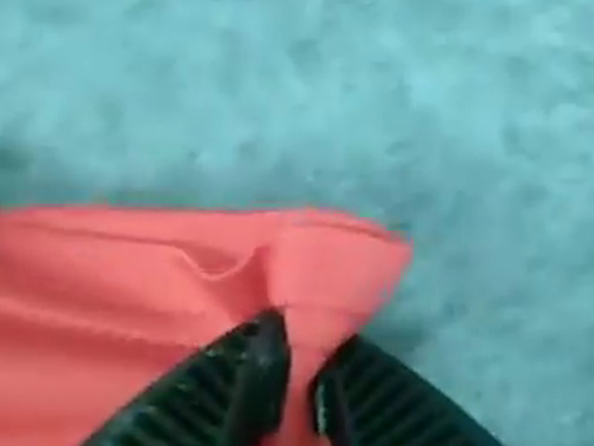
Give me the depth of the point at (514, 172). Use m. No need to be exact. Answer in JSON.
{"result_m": 0.15}

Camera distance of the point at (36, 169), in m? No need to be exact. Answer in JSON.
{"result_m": 0.15}

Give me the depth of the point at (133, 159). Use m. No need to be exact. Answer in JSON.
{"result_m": 0.15}

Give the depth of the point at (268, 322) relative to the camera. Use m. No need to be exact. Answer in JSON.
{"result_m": 0.12}

